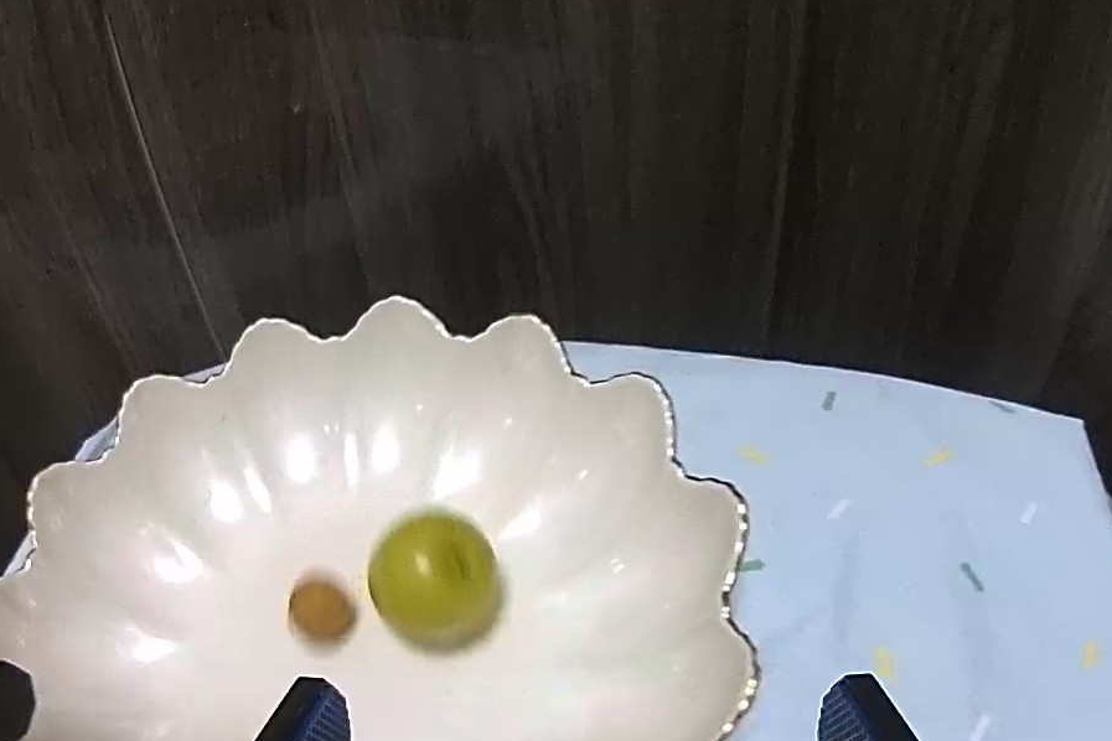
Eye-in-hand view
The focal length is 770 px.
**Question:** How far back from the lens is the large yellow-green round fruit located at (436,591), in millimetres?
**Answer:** 255

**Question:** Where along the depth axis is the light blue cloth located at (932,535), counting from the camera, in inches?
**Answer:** 12.4

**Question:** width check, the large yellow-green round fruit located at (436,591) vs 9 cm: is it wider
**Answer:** no

